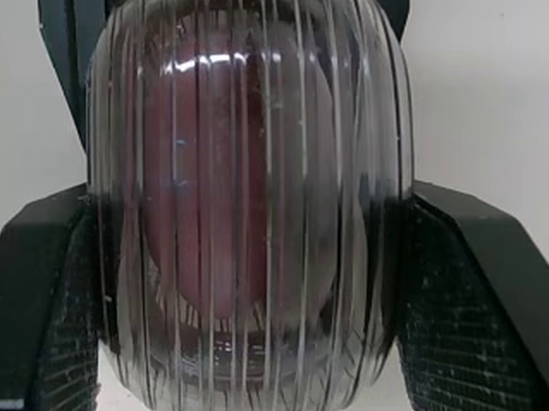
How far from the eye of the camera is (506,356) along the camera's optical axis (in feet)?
0.220

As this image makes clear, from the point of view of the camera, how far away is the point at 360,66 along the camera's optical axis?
0.086m

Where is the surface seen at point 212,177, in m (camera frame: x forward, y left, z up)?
(0.079, 0.007, 0.003)

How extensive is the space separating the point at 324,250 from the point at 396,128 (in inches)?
0.74

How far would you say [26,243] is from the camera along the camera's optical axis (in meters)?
0.074

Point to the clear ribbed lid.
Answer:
[252,186]

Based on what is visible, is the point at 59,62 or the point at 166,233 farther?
the point at 59,62

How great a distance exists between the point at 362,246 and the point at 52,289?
0.125ft

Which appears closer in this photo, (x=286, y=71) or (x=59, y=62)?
(x=286, y=71)

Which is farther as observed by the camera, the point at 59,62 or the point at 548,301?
the point at 59,62

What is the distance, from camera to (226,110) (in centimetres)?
7.9

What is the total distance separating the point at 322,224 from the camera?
3.24 inches

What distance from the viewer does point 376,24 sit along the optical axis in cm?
9.3

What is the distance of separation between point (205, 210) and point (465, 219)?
0.096 ft

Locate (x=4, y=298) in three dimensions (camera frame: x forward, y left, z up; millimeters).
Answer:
(65, 27, -9)

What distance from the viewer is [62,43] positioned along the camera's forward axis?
0.120 metres

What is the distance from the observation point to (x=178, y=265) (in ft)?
0.269

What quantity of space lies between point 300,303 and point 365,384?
18 millimetres
